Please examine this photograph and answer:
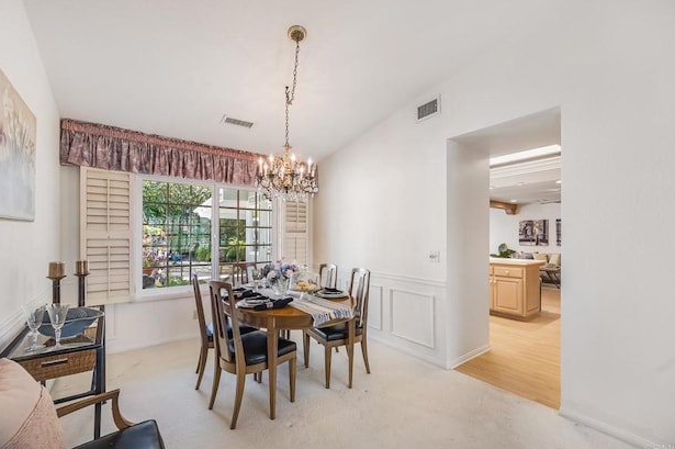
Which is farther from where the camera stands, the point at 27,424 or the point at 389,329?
the point at 389,329

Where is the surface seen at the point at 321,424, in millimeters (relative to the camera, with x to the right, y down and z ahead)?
(-121, 1471, 2298)

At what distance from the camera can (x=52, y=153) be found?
2.95 m

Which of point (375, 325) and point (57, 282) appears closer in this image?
point (57, 282)

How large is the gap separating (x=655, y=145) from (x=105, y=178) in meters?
4.94

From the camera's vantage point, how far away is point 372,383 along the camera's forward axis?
290cm

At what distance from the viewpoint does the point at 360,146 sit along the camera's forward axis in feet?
14.3

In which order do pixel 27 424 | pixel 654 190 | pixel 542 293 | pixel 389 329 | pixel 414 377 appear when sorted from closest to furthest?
1. pixel 27 424
2. pixel 654 190
3. pixel 414 377
4. pixel 389 329
5. pixel 542 293

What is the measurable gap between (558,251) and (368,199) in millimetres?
7344

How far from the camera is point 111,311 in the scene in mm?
3557

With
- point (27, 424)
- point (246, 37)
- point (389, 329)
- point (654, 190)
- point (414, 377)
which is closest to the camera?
point (27, 424)

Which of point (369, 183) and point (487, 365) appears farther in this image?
point (369, 183)

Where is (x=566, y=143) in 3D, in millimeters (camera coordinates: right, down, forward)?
(1798, -638, 2423)

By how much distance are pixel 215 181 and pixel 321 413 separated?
3199 mm

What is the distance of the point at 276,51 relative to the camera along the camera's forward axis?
268cm

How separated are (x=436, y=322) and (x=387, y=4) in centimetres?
298

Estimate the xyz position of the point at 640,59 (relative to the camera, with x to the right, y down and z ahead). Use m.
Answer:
(2.06, -1.12, 2.10)

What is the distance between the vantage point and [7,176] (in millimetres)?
1736

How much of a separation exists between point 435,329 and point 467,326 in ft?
1.37

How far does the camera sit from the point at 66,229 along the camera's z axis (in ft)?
10.9

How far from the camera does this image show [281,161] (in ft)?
9.34

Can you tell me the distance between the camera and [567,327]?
2420mm

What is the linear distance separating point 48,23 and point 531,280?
6.42 meters
